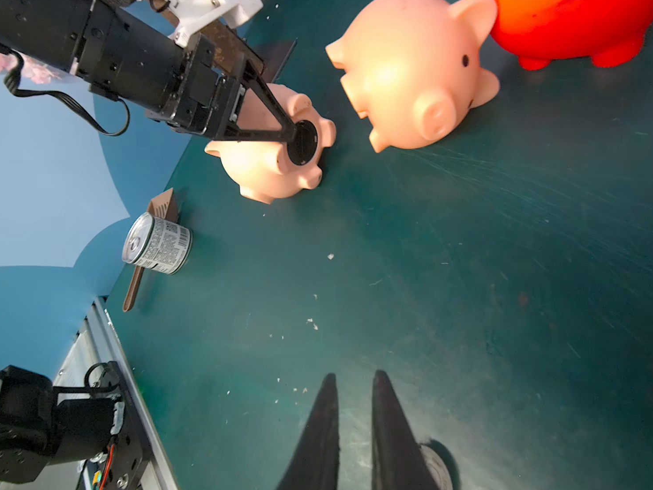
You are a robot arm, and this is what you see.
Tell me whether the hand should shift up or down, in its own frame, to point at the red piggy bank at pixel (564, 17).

Up

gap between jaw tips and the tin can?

Approx. 443 millimetres

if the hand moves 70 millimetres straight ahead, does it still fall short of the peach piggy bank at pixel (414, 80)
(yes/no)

Yes

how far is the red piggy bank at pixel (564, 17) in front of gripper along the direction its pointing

Approx. 162 millimetres

